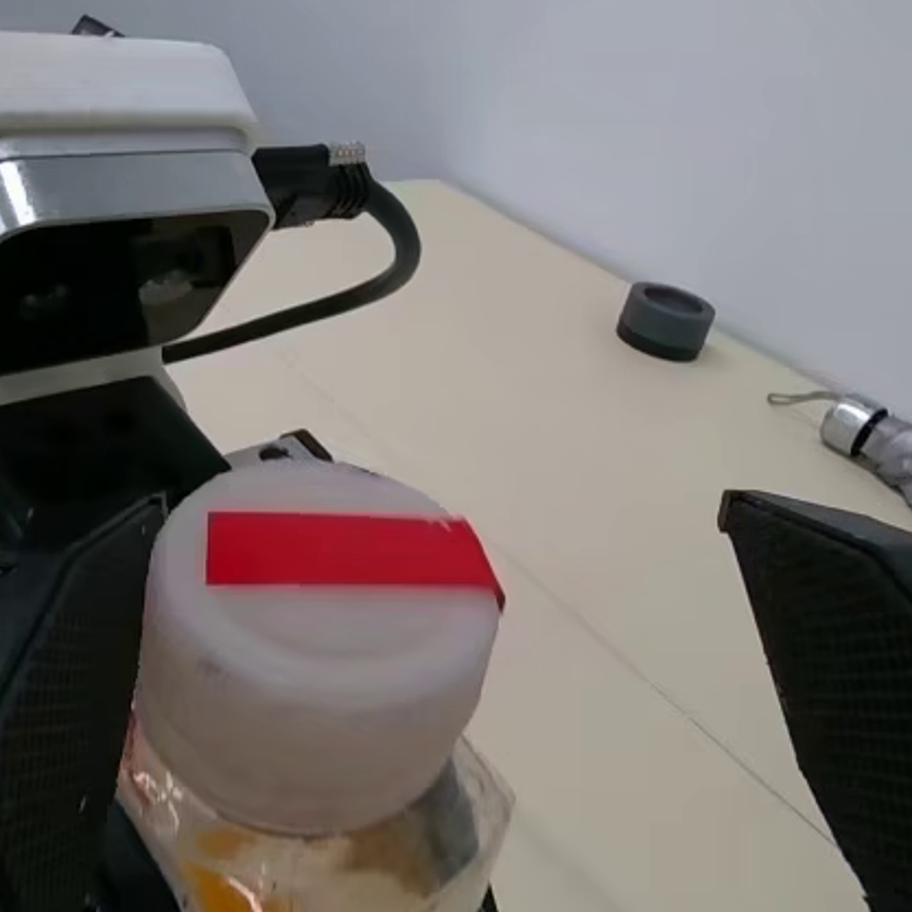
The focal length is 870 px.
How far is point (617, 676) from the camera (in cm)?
33.3
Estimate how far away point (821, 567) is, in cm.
8.3
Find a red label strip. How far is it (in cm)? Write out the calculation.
Position in the image: (261, 547)
Opposite edges: (209, 542), (488, 563)
Apparent size = sqrt((488 - 209)^2 + (563 - 542)^2) = 280 px
True size ≈ 3.3 cm
Distance = focal length * true size / apparent size = 870 * 3.3 / 280 = 10.3 cm
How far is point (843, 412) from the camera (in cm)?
52.8
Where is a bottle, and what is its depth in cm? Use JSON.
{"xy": [305, 788], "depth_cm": 9.2}
